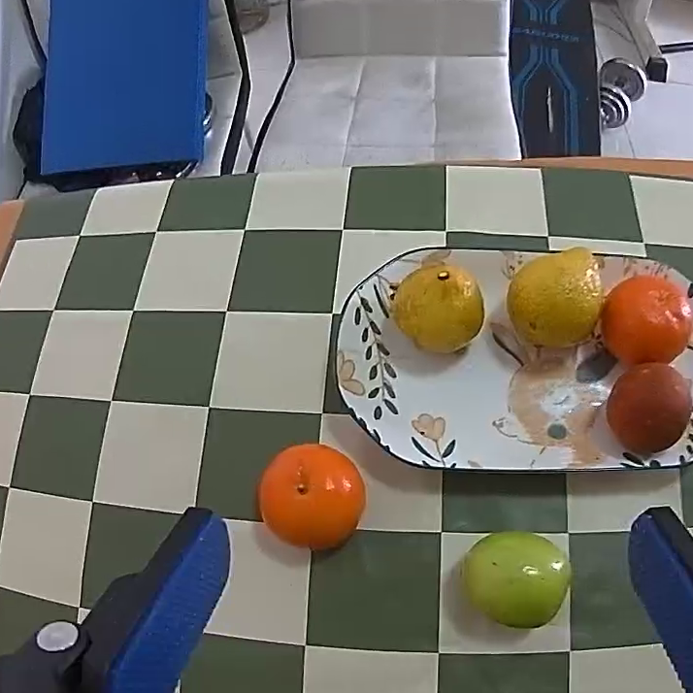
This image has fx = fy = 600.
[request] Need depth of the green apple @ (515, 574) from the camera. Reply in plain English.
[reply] It's 293 millimetres away.
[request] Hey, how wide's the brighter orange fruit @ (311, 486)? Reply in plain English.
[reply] 60 millimetres, roughly.
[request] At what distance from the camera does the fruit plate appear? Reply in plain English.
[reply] Looks like 379 millimetres.
